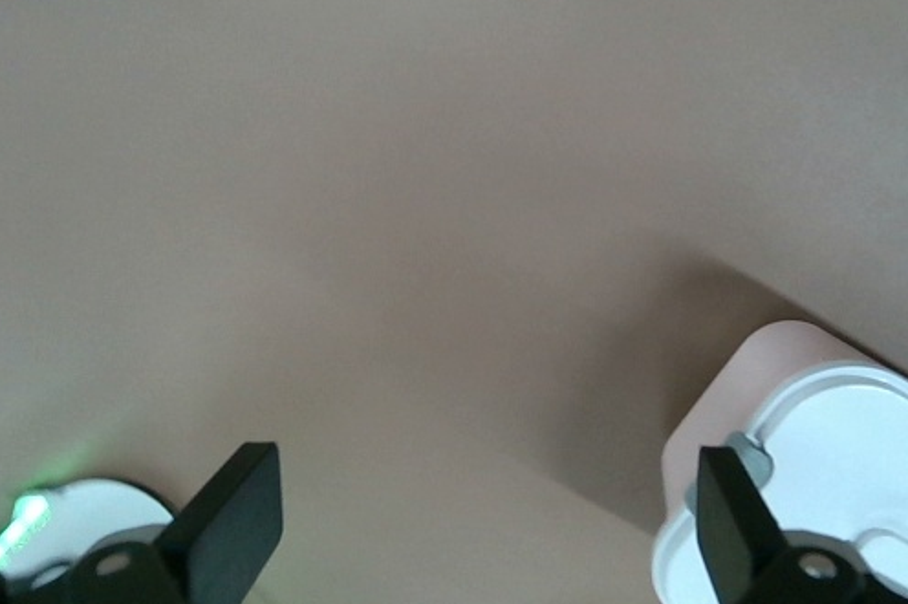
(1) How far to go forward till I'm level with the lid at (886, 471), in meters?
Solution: The lid at (886, 471): 0.29 meters.
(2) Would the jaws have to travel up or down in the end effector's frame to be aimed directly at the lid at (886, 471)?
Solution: It's down.
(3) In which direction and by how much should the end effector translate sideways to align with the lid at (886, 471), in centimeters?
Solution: It's 24 centimeters to the right.
